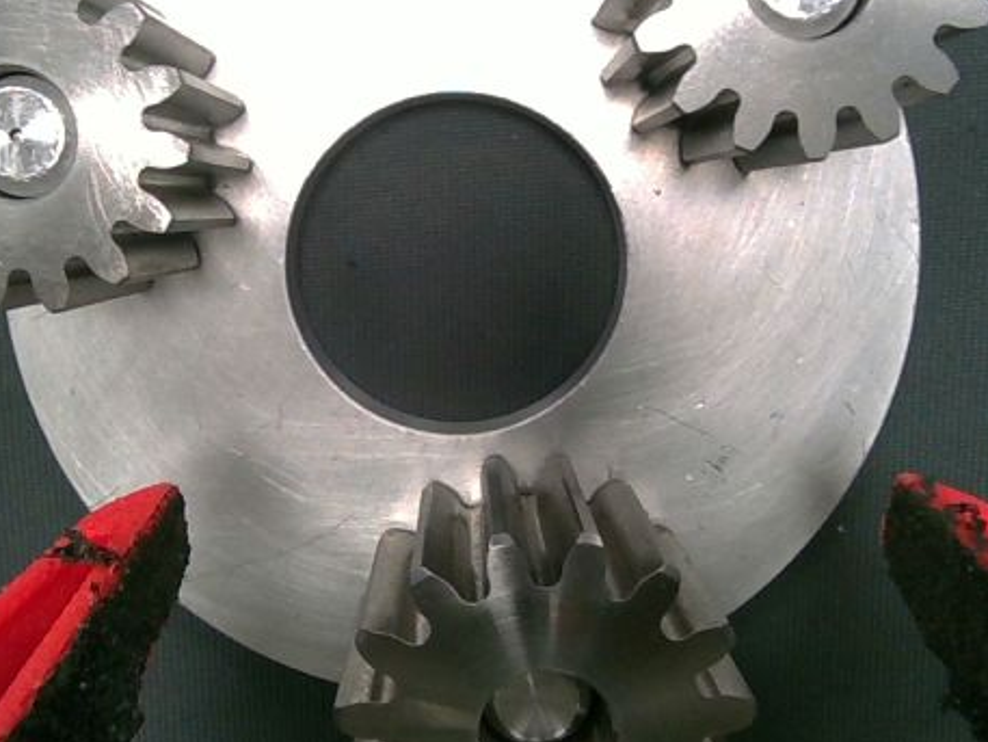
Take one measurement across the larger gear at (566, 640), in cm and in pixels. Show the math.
Actual span ≈ 4.5 cm
Opposite edges: (355, 640), (733, 640)
Apparent span = 733 - 355 = 378 px
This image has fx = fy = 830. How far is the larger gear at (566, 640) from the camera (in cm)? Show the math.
Depth = focal length * actual span / apparent span = 830 * 4.5 / 378 = 9.9 cm
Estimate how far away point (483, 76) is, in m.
0.12
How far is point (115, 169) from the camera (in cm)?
9.6
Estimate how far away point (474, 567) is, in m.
0.11
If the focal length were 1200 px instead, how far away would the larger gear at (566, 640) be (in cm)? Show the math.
Depth = focal length * actual span / apparent span = 1200 * 4.5 / 378 = 14.3 cm
